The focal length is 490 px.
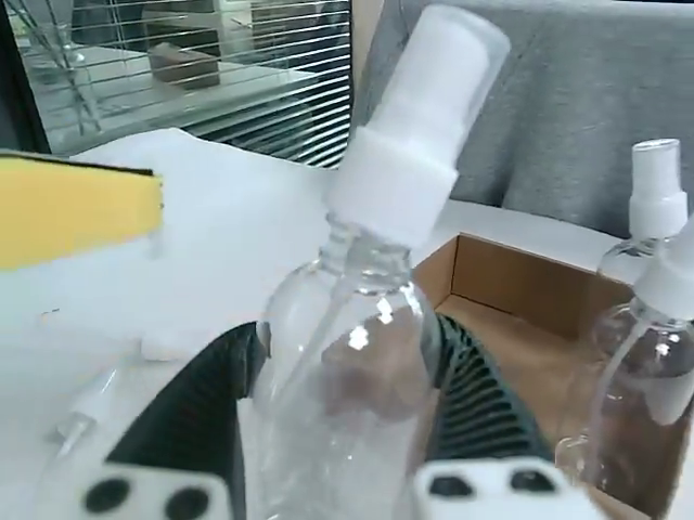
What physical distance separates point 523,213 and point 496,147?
7.2cm

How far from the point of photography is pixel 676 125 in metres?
0.376

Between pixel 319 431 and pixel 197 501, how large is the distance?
0.046 m

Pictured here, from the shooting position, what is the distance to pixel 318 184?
574mm

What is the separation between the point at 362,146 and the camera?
3.77 inches

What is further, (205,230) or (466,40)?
(205,230)

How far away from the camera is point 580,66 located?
403 millimetres

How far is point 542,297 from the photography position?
1.078 feet

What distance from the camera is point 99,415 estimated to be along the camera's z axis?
0.285 metres

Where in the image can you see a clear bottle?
(347, 346)

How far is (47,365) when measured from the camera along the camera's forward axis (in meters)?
0.326

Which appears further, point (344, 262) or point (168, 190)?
point (168, 190)

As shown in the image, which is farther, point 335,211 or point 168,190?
point 168,190

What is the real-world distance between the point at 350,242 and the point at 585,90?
38.7 cm

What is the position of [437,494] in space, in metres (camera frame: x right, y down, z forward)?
(0.014, 0.035, 0.071)

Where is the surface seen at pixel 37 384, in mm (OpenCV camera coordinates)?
(-191, 83, 311)

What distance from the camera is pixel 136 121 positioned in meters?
0.813

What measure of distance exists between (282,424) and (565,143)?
0.404 m
